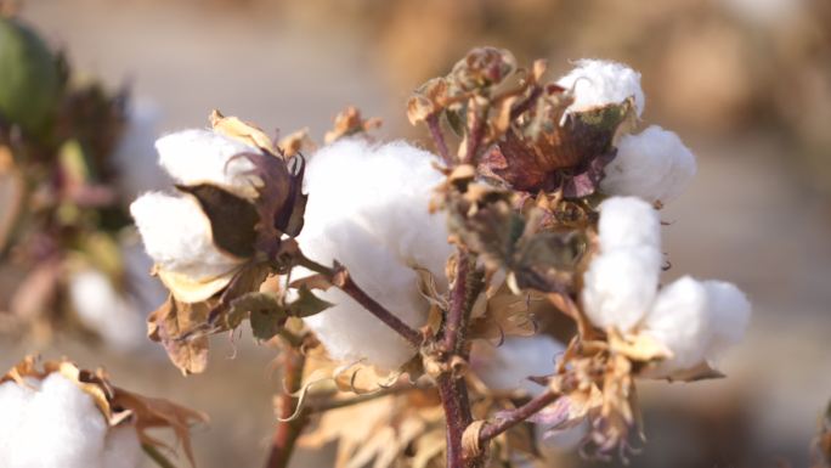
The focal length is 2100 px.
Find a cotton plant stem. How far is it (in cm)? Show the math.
Location: (362, 298)
Opposite edges: (299, 254), (420, 342)
Apparent size = sqrt((420 - 299)^2 + (342 - 254)^2) = 150 px
Real size ≈ 4.9 cm
Depth = focal length * real size / apparent size = 2100 * 4.9 / 150 = 68.6 cm
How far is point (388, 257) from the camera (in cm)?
71.6
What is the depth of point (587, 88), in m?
0.718
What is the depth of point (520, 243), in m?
0.649
